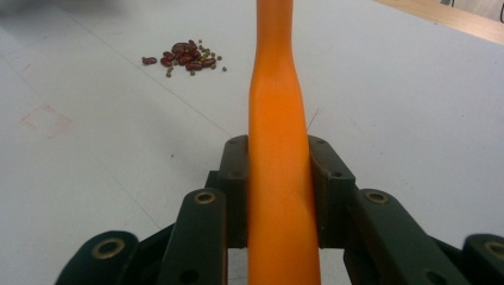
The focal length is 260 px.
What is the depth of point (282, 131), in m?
0.096
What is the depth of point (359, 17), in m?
0.334
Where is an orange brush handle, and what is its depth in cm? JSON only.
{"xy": [282, 227], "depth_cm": 7.8}
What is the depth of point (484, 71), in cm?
27.6
